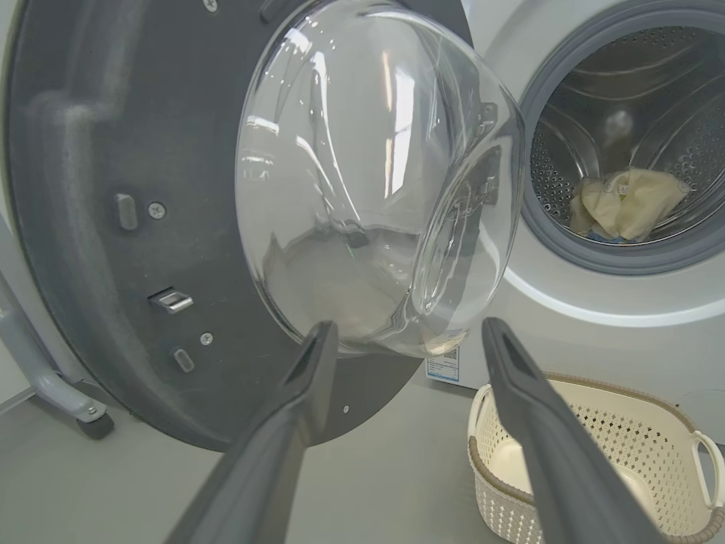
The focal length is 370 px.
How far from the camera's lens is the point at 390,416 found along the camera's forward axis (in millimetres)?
586

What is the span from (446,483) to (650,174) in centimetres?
56.7

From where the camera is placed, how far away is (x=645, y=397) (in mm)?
455

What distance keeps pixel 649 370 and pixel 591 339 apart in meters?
0.10

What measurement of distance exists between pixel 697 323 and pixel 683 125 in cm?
31.7

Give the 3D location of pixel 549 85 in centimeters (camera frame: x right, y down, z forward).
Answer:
(22.6, -22.8, 42.8)

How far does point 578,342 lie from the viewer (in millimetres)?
540

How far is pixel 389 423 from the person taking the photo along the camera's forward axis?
1.878 feet

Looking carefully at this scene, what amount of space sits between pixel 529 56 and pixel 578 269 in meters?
0.29

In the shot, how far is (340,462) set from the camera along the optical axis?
516mm

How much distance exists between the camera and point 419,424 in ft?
1.89

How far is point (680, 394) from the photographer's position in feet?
1.62

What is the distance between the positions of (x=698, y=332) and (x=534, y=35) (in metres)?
0.45

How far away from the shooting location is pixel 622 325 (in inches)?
19.26

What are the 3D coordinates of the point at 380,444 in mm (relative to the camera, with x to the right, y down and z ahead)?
(27, 260, 541)

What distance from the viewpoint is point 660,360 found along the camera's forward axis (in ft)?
1.59

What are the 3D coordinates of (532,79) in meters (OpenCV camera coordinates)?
(0.208, -0.237, 0.436)

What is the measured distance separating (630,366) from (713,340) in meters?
0.11
